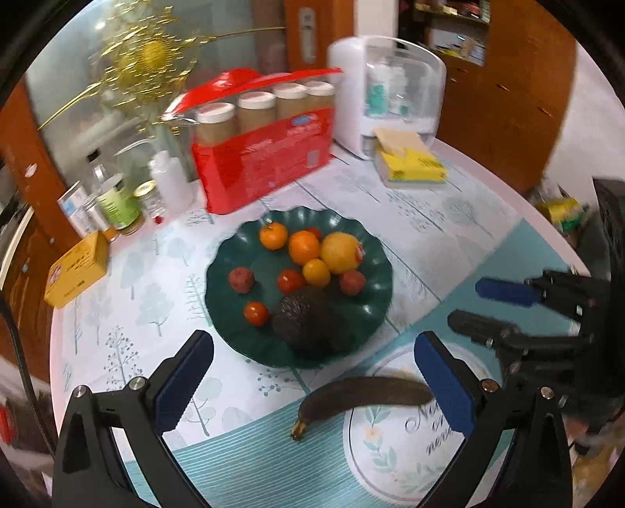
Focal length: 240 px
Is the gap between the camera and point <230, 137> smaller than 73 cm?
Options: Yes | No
Yes

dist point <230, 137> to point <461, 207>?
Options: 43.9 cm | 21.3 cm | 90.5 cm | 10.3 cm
43.9 cm

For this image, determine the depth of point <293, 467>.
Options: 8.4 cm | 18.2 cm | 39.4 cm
18.2 cm

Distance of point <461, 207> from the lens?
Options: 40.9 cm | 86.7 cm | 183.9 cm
40.9 cm

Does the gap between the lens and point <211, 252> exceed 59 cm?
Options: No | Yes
No

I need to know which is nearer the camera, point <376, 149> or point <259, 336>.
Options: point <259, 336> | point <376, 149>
point <259, 336>

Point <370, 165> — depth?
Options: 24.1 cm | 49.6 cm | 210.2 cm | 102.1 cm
49.6 cm

